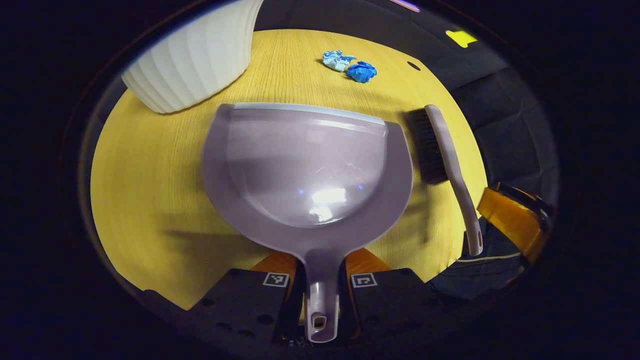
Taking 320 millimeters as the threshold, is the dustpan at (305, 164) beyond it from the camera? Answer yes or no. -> No
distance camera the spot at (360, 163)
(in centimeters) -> I'd say 17.1 centimeters.
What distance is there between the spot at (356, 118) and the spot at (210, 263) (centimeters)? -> Straight line: 26.0 centimeters.
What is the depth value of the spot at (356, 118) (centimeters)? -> I'd estimate 16.8 centimeters.
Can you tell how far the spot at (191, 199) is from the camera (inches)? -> The spot at (191, 199) sits about 5.5 inches away.
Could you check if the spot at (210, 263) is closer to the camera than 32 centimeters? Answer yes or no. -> Yes
